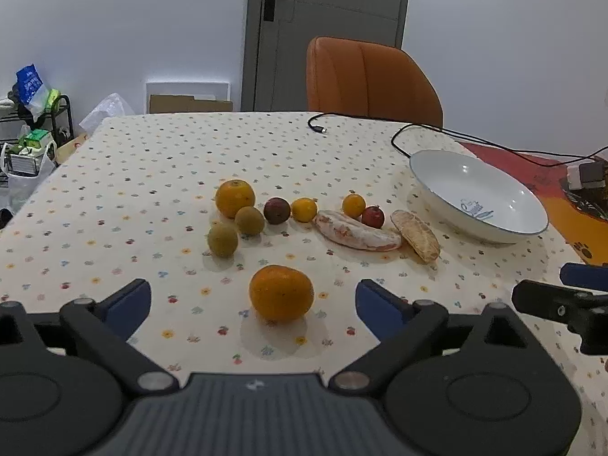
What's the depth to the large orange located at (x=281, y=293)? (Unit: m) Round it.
0.21 metres from the camera.
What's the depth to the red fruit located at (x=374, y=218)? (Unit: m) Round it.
0.32 metres from the camera.
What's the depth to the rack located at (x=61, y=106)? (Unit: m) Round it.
1.63 metres from the camera.
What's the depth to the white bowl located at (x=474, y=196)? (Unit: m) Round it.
0.40 metres from the camera.
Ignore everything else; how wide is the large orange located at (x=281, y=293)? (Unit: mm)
Somewhere near 44 millimetres.
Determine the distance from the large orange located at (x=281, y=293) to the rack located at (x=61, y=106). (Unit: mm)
Roughly 1901 millimetres.
